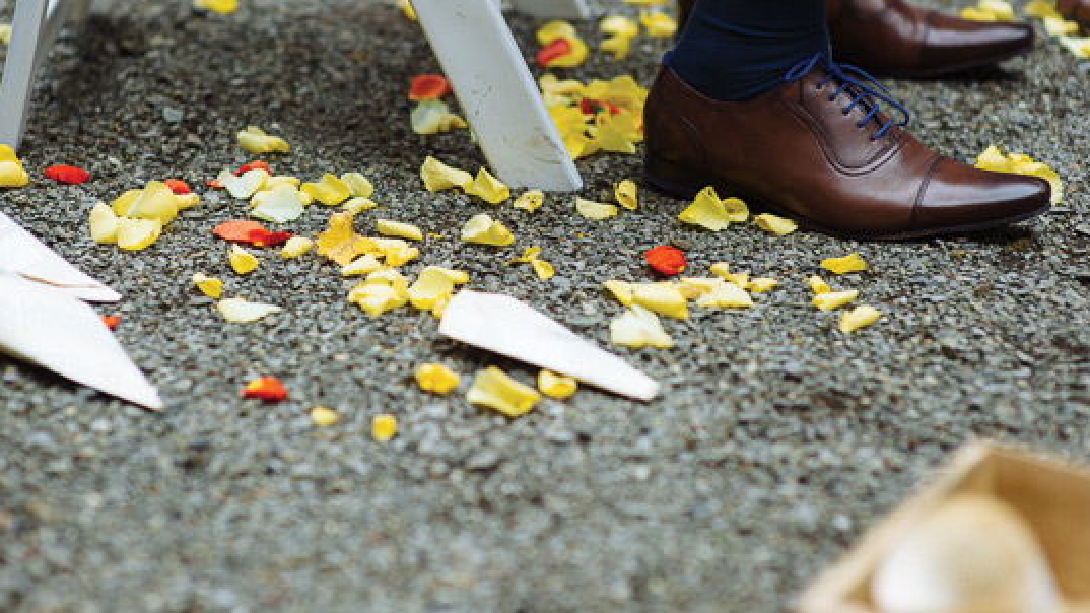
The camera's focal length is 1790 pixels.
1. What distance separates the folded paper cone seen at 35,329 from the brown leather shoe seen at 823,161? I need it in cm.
55
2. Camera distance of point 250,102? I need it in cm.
148
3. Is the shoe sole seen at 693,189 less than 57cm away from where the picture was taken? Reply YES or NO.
NO
